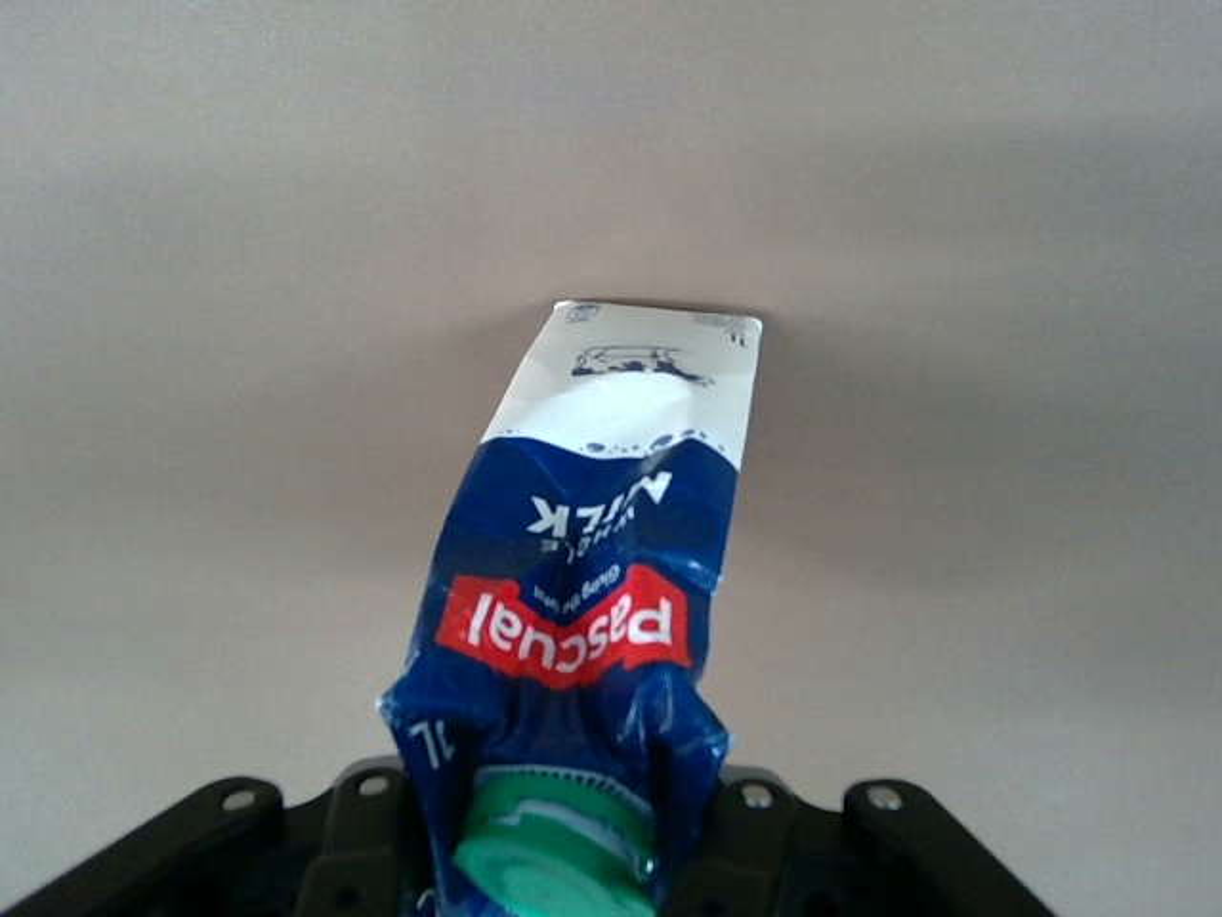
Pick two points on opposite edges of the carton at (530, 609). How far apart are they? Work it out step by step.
True size: about 5.2 cm
Endpoints: (423, 601), (708, 624)
Apparent size = sqrt((708 - 423)^2 + (624 - 601)^2) = 286 px
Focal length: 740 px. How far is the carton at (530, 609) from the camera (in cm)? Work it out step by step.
Distance from the camera = focal length * true size / apparent size = 740 * 5.2 / 286 = 13.5 cm
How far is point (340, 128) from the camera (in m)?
0.255
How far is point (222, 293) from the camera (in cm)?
28.8
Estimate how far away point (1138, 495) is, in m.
0.295
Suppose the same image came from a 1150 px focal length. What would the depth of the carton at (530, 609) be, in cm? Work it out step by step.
Distance from the camera = focal length * true size / apparent size = 1150 * 5.2 / 286 = 20.9 cm
